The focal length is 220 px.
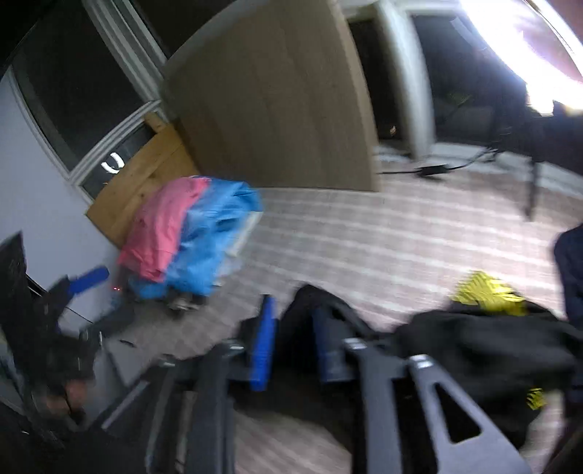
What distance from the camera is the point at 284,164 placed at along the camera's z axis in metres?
0.45

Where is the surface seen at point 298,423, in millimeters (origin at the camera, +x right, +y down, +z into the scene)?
(8, 212, 202)

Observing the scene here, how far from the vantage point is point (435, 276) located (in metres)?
0.25

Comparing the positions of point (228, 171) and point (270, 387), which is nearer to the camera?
point (270, 387)

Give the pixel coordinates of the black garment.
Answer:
[474,350]

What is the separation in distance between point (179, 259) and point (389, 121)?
46.9 centimetres

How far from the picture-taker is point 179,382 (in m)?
0.06

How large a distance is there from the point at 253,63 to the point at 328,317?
0.43 meters

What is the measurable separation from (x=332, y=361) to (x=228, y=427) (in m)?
0.04

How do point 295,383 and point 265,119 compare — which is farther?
point 265,119

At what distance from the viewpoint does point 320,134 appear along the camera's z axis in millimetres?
362

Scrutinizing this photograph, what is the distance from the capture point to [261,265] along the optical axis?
38.8 centimetres

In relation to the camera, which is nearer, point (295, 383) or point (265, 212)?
point (295, 383)

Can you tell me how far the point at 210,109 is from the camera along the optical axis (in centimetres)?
43.8

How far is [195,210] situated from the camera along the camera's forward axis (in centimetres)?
32.5

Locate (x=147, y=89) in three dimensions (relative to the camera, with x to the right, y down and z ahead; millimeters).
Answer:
(-474, -503, 492)

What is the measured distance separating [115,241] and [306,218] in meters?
0.56

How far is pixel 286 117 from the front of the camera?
369 mm
